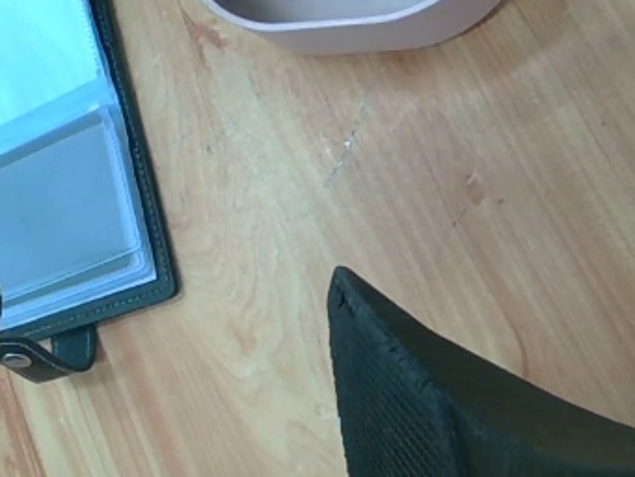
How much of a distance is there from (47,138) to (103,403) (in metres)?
0.103

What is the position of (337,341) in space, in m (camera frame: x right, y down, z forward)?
(0.003, 0.017, 0.140)

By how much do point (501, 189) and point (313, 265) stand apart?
64 millimetres

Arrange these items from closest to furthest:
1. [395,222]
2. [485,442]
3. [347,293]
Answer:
[485,442], [347,293], [395,222]

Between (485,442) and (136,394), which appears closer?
(485,442)

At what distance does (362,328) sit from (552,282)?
138mm

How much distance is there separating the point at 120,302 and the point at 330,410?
85 millimetres

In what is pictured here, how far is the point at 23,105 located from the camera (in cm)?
30.3

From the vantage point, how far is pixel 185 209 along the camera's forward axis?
0.287 m

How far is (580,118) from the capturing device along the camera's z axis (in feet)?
0.795

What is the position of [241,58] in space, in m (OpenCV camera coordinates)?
(-0.028, -0.064, 0.282)

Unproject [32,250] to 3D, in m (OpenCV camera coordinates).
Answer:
(-0.110, 0.005, 0.298)

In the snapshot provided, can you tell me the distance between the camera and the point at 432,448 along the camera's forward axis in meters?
0.087

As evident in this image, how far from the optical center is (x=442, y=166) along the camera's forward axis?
255 mm

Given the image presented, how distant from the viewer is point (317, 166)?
27.0 cm

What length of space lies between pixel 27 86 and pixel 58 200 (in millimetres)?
49

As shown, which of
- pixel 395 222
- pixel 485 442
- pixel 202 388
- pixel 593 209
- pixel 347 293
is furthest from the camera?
pixel 202 388

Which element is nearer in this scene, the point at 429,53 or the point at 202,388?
the point at 429,53

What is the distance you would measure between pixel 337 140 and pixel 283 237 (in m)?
0.037

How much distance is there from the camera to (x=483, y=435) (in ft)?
0.255

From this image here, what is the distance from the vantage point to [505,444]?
7.4cm

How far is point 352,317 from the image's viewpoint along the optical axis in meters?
0.126

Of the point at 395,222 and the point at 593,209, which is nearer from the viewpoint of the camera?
the point at 593,209
